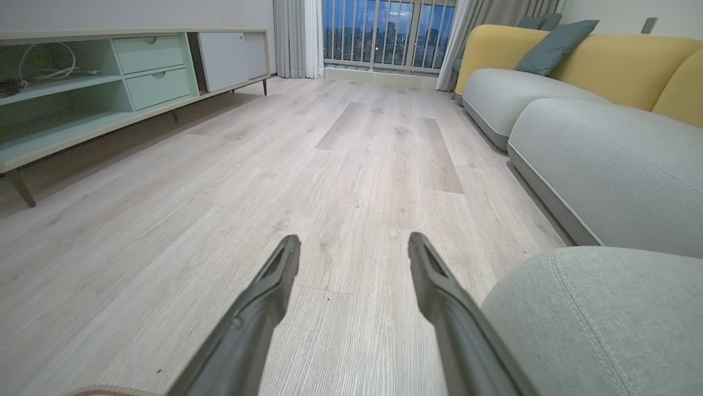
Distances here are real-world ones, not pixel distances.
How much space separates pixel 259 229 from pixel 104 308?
0.411 metres

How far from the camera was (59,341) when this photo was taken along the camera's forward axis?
534 mm

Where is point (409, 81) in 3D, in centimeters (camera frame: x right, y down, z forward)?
(75.7, -151.6, 351.9)

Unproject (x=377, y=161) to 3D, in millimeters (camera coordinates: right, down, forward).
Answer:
(135, -190, 1405)

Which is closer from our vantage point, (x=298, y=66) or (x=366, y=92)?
(x=366, y=92)

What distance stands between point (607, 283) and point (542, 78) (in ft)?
6.739

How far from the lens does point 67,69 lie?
1.018 metres

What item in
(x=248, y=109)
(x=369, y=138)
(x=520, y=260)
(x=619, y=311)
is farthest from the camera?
(x=248, y=109)

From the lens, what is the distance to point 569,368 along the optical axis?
0.236 meters

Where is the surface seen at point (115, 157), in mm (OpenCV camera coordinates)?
(-1131, -205, 1287)

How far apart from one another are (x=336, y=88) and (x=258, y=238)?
2.637m

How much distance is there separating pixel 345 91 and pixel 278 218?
2.485m

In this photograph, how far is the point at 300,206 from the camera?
1011mm

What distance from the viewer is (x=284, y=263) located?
0.105 meters

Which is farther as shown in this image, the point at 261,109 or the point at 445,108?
the point at 445,108

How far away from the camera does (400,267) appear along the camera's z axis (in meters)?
0.776

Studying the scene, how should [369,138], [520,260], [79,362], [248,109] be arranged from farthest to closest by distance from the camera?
1. [248,109]
2. [369,138]
3. [520,260]
4. [79,362]

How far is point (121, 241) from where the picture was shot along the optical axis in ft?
2.617

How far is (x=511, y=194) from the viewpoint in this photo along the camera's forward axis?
118.6 centimetres

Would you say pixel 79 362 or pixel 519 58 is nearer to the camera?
pixel 79 362

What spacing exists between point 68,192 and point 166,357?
920mm

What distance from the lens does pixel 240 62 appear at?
6.510ft

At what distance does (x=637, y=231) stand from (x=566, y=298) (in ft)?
1.858
